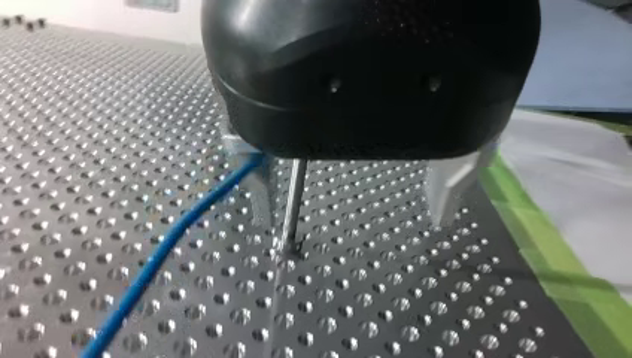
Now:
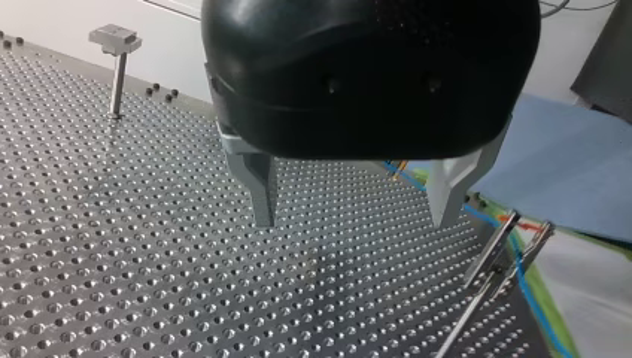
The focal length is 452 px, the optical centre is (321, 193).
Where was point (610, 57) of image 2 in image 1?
out of view
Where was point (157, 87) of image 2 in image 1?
[19, 18]
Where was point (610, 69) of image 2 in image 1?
out of view
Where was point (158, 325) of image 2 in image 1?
out of view
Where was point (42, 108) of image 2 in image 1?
out of view
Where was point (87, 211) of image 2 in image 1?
out of view
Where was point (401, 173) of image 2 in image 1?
hidden
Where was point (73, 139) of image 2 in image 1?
out of view
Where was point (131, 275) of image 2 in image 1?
out of view
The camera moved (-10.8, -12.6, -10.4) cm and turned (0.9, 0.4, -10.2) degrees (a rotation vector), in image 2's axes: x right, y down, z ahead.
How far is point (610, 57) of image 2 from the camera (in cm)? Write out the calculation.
Same point in image 1: out of view, so can't triangulate
Depth by eye ≈ 125.0 cm
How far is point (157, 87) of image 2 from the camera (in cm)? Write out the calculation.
Same point in image 1: (19, 18)
Lens distortion: small
Without the rotation = (19, 18) rotated by (-0.9, -0.4, 10.2) degrees = (52, -25)
Shift in y = -25 − 87 = -112 px
Pixels from centre = -25 − 193 = -218 px
Depth = (focal length × move down − pixels from centre × move ahead) / shift = (452 × (-12.6) − (-218) × (-10.4)) / (-112) = (-5695.2 − 2267.2) / (-112) = -7962.4 / (-112) = 71.1 cm
